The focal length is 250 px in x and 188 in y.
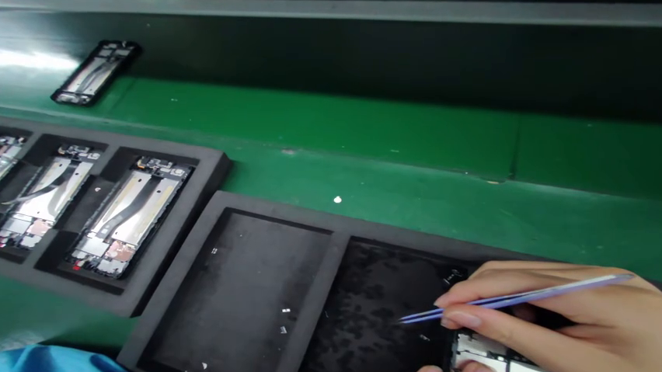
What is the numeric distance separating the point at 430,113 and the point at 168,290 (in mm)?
378

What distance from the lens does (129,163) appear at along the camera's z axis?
0.842 feet

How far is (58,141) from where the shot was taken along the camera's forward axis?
263mm

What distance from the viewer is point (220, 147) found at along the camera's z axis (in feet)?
0.928

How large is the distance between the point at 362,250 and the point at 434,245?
0.056 m

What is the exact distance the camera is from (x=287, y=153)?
28.5 centimetres

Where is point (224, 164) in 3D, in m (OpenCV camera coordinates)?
(-0.113, -0.031, 0.254)

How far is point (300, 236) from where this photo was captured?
0.732 ft

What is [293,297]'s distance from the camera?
0.628 ft

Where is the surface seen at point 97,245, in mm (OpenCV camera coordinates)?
(-237, 77, 201)

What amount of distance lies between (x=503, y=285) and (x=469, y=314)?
28 millimetres

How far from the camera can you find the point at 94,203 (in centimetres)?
23.2

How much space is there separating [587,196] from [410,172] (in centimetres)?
15.2

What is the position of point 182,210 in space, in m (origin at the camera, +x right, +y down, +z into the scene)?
(-0.139, 0.029, 0.209)

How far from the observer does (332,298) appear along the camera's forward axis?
19.4 cm

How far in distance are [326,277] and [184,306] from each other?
0.134m

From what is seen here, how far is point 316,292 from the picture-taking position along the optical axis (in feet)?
0.583
